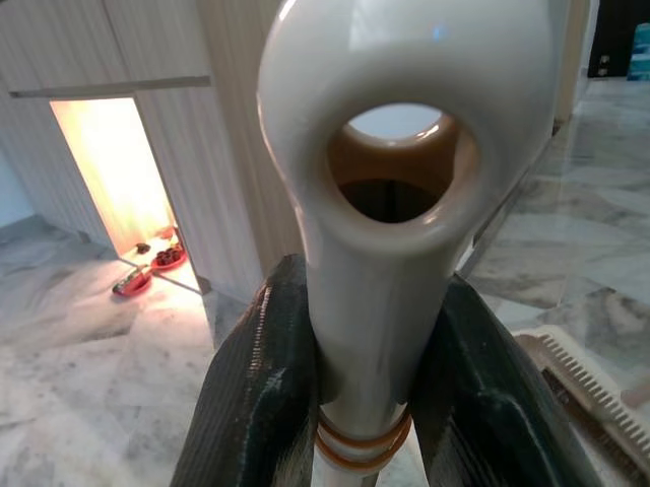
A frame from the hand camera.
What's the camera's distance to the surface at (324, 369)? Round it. 7 centimetres
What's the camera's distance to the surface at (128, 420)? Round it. 106 centimetres
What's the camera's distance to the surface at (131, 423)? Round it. 105 centimetres
